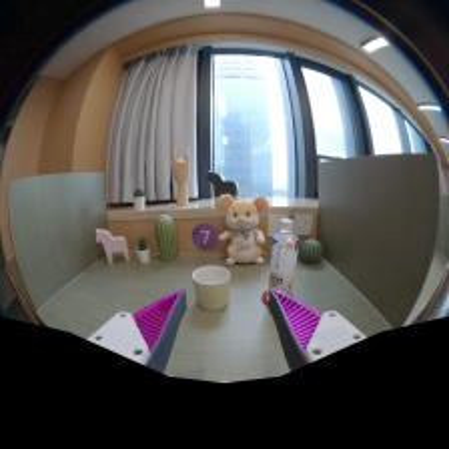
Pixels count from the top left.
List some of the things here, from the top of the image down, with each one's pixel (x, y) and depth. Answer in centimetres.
gray curtain: [155, 109]; 87.0 cm
wooden hand model: [179, 167]; 76.6 cm
black horse figurine: [219, 185]; 75.4 cm
round green cactus: [139, 193]; 71.5 cm
small potted plant: [139, 195]; 71.4 cm
green cactus figurine: [165, 231]; 64.4 cm
mouse plush toy: [245, 237]; 63.3 cm
pink horse figurine: [111, 243]; 61.0 cm
small potted plant: [143, 251]; 64.5 cm
round green cactus: [311, 251]; 59.9 cm
plastic bottle: [283, 255]; 36.6 cm
white cup: [211, 283]; 45.2 cm

